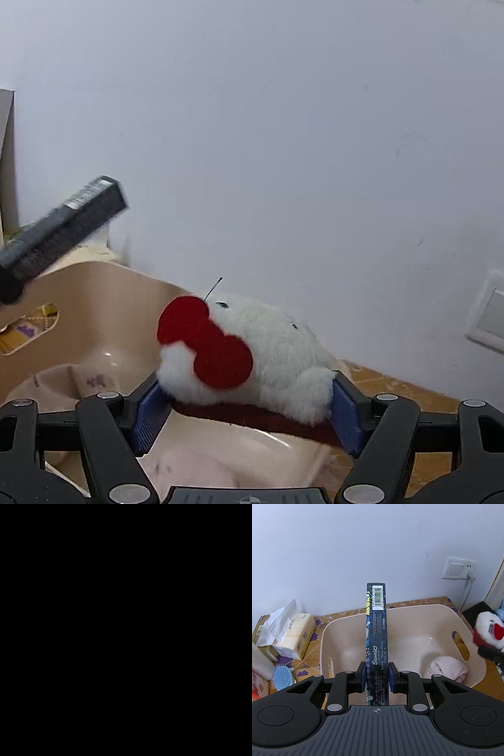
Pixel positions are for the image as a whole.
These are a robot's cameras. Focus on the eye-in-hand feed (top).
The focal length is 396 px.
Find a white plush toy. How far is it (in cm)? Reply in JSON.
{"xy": [278, 355], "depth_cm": 12.0}
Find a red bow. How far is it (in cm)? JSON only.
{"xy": [207, 339], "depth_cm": 11.9}
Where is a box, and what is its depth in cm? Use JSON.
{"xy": [60, 232], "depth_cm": 22.7}
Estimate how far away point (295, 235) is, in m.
0.45
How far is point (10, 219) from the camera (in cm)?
67.3
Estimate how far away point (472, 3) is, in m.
0.27
